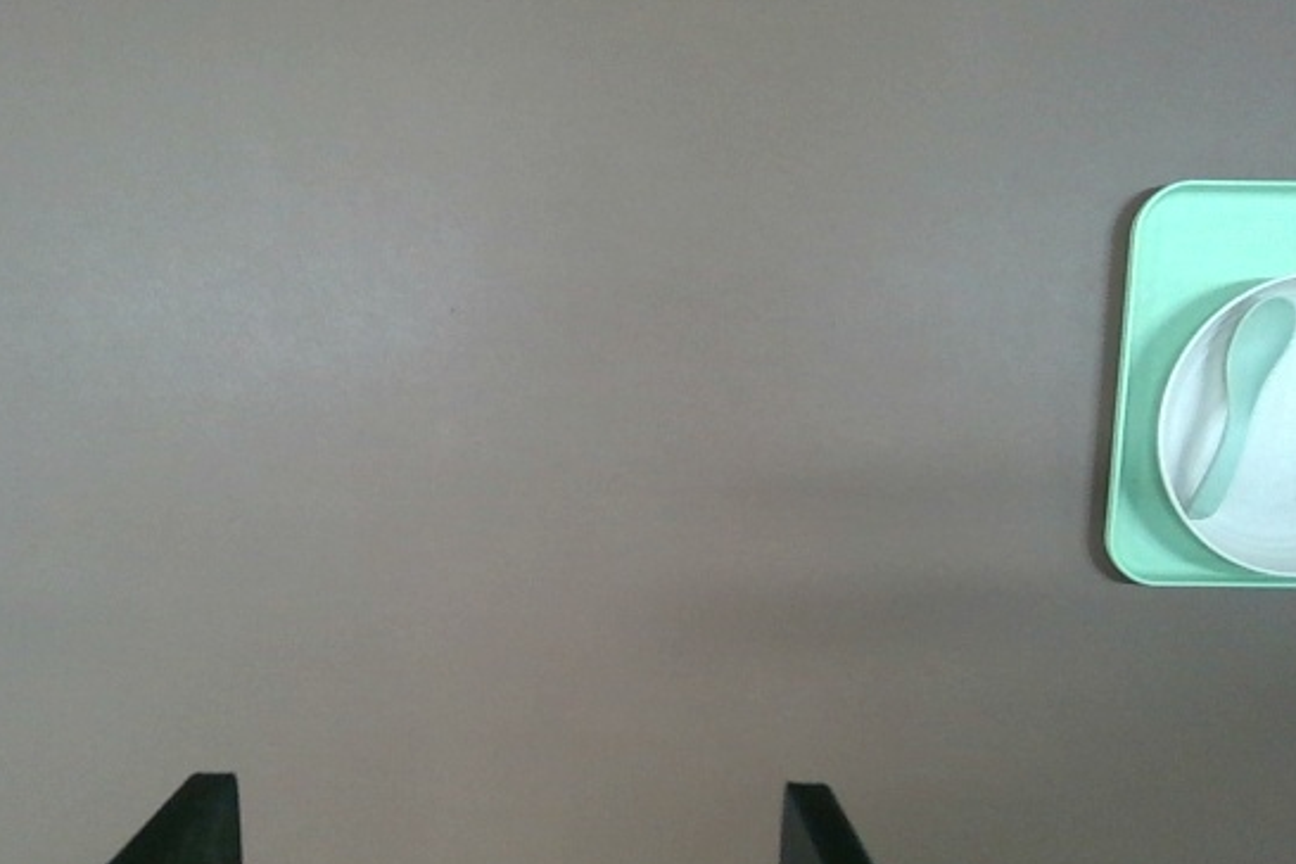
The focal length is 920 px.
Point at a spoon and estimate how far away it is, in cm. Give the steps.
Position in the image: (1266, 328)
Endpoints: (1187, 514), (1278, 298)
Size in pixels = √((1278 − 1187)² + (514 − 298)²) = 234 px
Physical size ≈ 15.1 cm
Distance from the camera = focal length × physical size / size in pixels = 920 × 15.1 / 234 = 59.4 cm
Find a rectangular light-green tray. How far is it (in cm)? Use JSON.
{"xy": [1209, 238], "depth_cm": 60.0}
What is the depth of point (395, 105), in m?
0.596
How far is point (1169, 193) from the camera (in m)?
0.595
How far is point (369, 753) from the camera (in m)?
0.646
